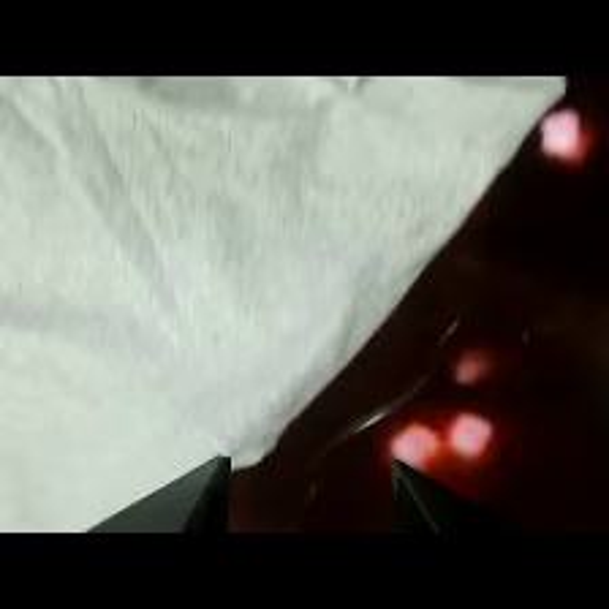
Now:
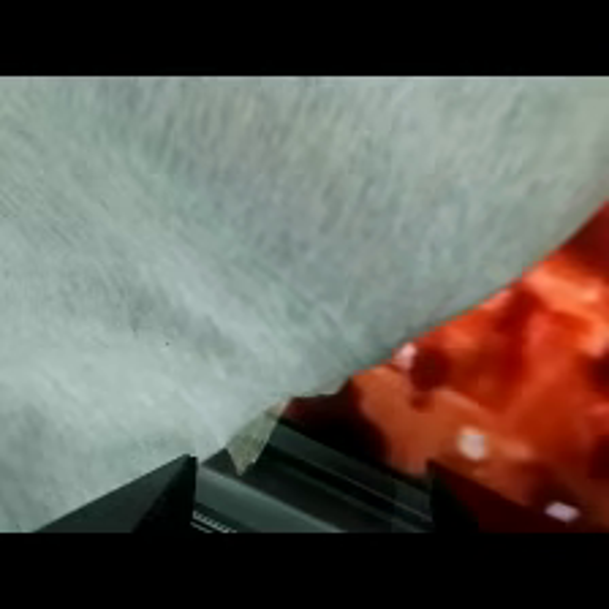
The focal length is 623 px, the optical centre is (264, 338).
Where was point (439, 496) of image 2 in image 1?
on the gripper
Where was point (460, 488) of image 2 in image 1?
on the gripper
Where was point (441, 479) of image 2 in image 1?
on the gripper
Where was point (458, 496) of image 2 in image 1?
on the gripper
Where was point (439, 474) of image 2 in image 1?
on the gripper
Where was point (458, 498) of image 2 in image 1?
on the gripper
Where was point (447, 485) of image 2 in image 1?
on the gripper
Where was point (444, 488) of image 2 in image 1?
on the gripper
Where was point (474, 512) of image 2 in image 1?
on the gripper
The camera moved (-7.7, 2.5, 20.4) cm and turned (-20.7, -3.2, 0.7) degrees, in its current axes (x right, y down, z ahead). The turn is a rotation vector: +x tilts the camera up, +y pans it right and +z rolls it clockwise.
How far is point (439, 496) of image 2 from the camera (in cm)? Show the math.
Same point in image 1: it moves with the camera, so can't triangulate
Depth by eye ≈ 14.8 cm
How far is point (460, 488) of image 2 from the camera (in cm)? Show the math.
Same point in image 1: it moves with the camera, so can't triangulate
Depth by eye ≈ 13.9 cm
